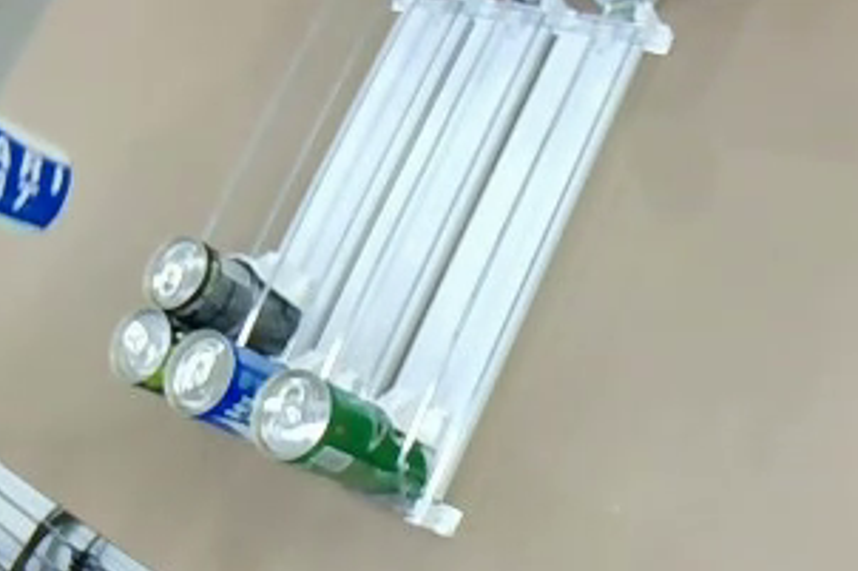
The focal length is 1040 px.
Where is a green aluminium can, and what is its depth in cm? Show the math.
Pixel: (313, 424)
Edge pixels: (329, 472), (357, 398)
Size in pixels = sqrt((357 - 329)^2 + (472 - 398)^2) = 79 px
True size: about 4.5 cm
Distance from the camera = focal length * true size / size in pixels = 1040 * 4.5 / 79 = 59.2 cm
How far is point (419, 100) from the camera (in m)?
0.77
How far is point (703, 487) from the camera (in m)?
0.60
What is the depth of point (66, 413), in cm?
82.5
